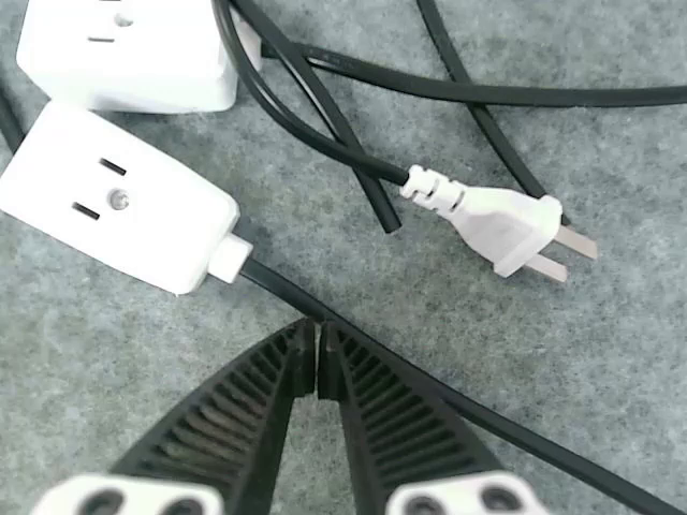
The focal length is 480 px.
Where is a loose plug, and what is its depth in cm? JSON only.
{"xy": [505, 230], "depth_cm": 12.3}
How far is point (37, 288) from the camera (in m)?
0.13
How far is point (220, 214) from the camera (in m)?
0.12
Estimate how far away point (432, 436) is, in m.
0.09
